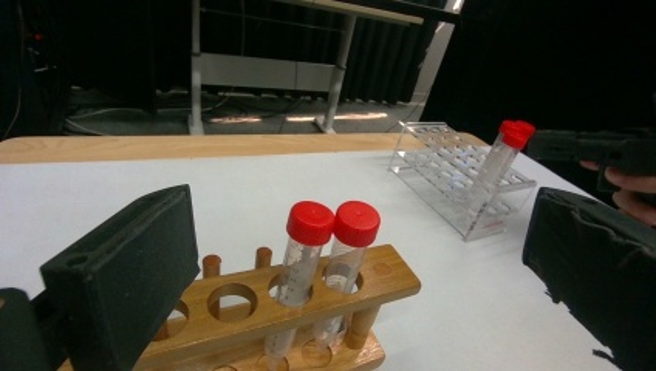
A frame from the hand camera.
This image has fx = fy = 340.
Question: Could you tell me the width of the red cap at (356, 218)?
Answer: approx. 0.020 m

